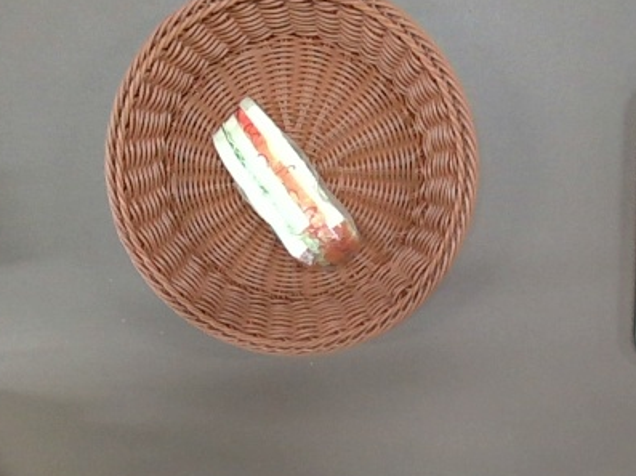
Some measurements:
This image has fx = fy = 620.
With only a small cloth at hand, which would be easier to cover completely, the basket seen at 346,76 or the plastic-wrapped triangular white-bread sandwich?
The plastic-wrapped triangular white-bread sandwich
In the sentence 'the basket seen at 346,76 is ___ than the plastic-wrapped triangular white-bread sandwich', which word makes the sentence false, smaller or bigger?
Smaller
